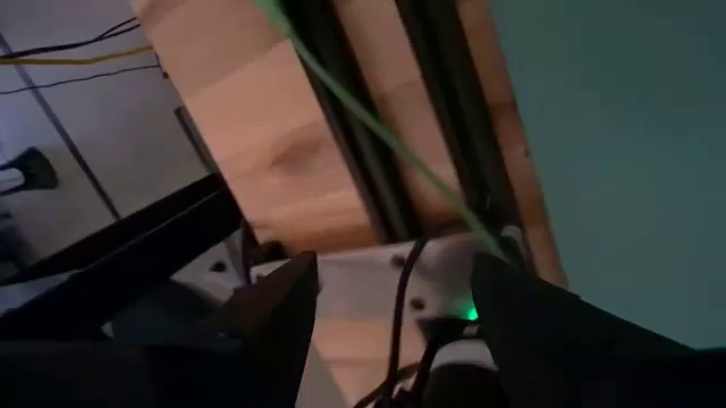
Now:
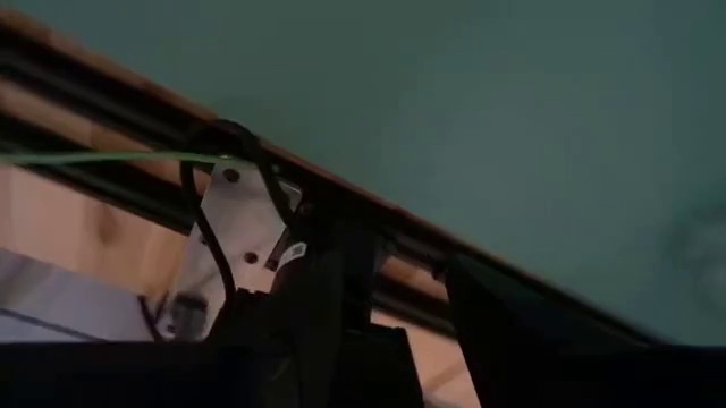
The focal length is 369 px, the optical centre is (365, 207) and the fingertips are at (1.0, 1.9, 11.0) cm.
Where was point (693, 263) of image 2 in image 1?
out of view
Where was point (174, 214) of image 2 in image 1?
[387, 201]
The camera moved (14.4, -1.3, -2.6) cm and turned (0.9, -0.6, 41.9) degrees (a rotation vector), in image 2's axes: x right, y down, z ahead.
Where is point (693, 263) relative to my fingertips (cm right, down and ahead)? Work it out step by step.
In image 1: out of view, so can't triangulate
Estimated depth ≈ 24.7 cm
Right of the camera ≈ 22.3 cm
Down from the camera ≈ 3.8 cm
Offset = (right, down, depth) - fingertips = (22.3, 3.8, 24.7) - (1.0, 1.9, 11.0) = (21.3, 1.9, 13.7) cm
Between the fingers? no
